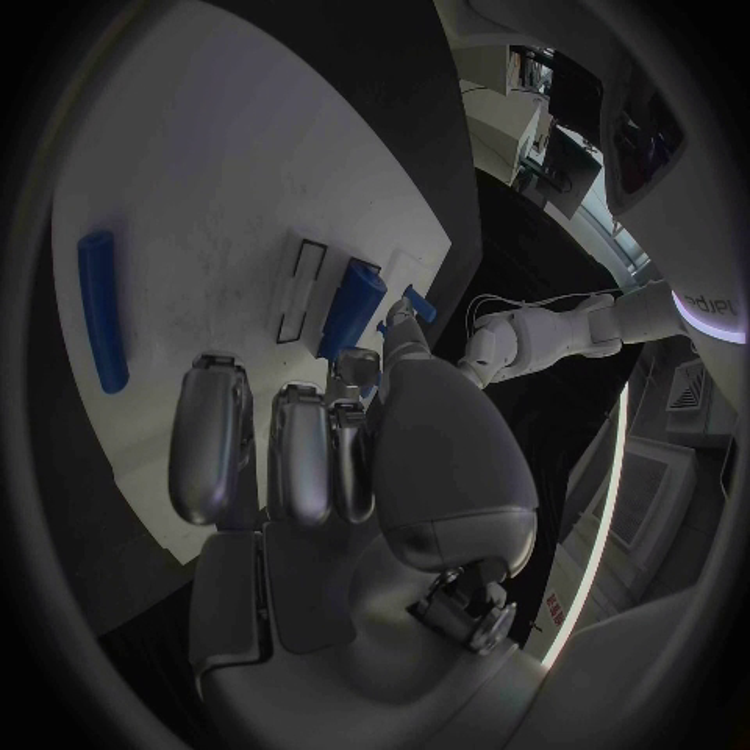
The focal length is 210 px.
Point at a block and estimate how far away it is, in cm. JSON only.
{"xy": [350, 307], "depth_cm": 13.9}
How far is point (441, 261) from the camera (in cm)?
31.1
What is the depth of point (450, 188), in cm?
21.1
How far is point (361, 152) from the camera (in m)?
0.105
